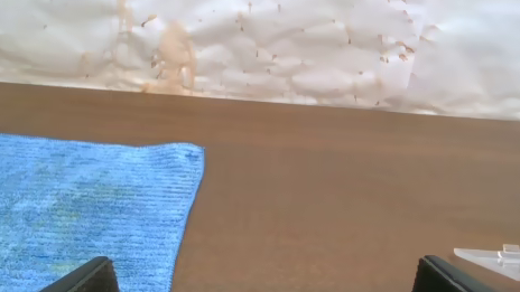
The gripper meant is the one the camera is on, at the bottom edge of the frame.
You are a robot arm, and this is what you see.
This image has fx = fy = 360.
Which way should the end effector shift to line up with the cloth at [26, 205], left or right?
left

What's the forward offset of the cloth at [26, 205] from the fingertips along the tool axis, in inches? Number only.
7.9

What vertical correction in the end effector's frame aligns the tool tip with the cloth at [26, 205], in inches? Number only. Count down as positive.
5.2

